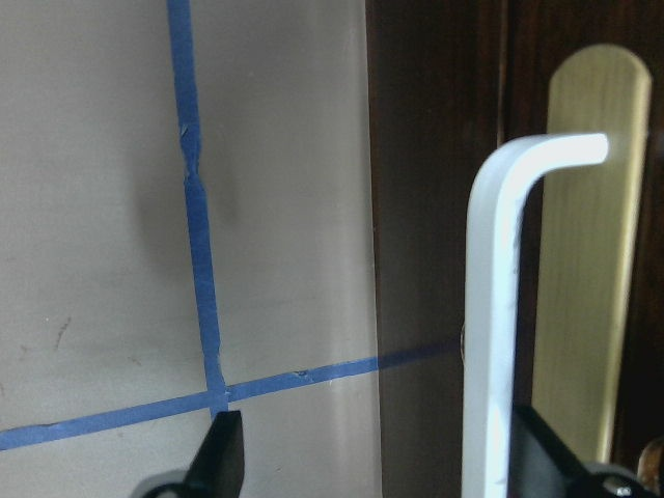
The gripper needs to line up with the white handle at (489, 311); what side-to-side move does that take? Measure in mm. 27mm right to line up with the white handle at (489, 311).
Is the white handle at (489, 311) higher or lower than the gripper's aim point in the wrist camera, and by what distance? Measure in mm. Moving 46mm up aligns it.
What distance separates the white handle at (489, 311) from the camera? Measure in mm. Depth: 122mm.
